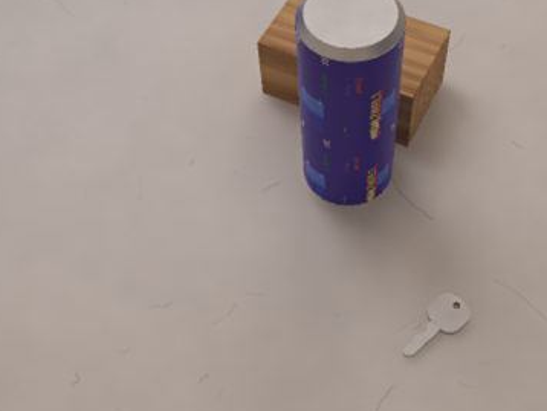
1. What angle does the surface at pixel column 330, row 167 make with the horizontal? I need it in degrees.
90°
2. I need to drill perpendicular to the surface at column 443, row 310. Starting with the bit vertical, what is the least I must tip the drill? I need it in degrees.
0°
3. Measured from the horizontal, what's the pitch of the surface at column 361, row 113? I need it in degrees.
90°
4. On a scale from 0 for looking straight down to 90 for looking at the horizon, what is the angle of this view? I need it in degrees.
32°
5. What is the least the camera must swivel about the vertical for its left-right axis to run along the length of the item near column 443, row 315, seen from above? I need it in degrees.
41°
